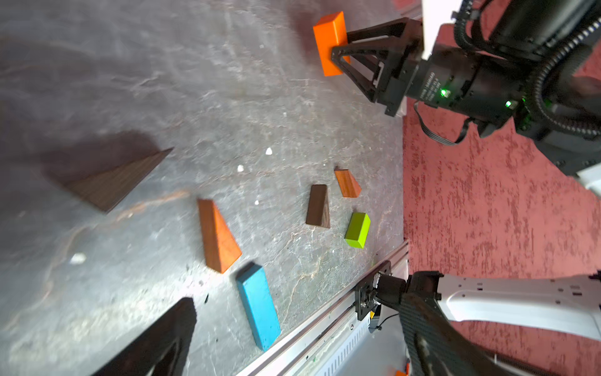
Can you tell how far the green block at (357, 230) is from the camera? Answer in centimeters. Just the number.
41.3
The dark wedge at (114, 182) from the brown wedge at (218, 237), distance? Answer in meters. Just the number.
0.083
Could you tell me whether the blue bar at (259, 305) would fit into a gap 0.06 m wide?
Yes.
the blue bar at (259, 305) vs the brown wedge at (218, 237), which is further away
blue bar
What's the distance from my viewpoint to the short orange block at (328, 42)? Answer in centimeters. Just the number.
26.5
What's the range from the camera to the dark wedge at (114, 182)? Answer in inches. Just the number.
5.3
